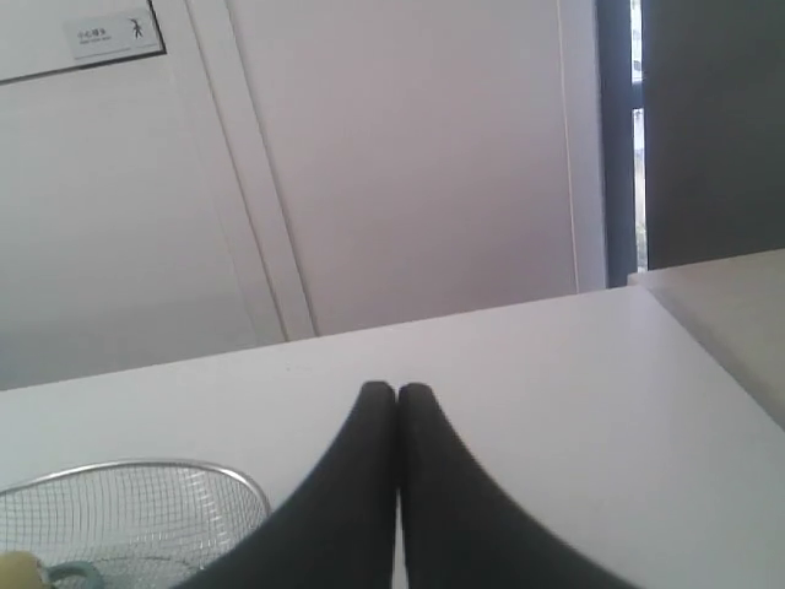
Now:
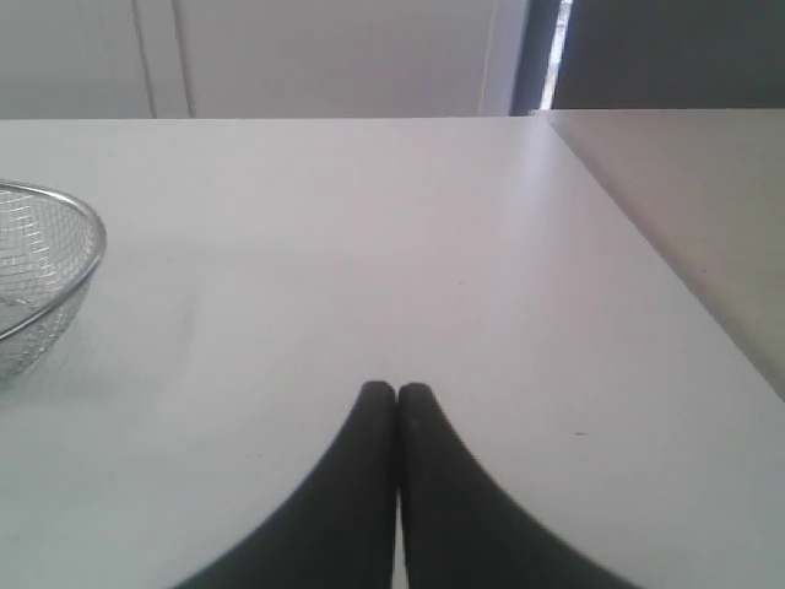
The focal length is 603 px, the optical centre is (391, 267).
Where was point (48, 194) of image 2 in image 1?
[218, 470]
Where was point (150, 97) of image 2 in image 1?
[273, 299]
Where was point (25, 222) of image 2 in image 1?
[201, 494]
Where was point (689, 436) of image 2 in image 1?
out of view
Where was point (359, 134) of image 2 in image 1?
[466, 329]
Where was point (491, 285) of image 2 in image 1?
[627, 501]
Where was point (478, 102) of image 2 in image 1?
[572, 248]
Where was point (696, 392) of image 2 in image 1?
out of view
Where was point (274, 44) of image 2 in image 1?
[374, 235]
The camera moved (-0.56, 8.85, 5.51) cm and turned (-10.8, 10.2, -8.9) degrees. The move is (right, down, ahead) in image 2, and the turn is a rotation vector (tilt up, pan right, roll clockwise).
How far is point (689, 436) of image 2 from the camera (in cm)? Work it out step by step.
Match in image 1: out of view, so can't triangulate
Depth by eye ~ 33.1 cm
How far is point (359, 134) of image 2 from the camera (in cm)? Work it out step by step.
Match in image 1: (466, 329)
Lens distortion: small
Corrected for the turn = (466, 329) rotated by (10.8, -10.2, 8.9) degrees = (357, 218)
Parallax in y = 218 - 134 = 84 px
Pixels from centre = 218 - 267 = -49 px
Depth = (focal length * move down - pixels from centre * move ahead) / parallax = (603 * 8.85 - (-49) * 5.51) / 84 = (5336.55 - (-269.99)) / 84 = 5606.54 / 84 = 66.7 cm
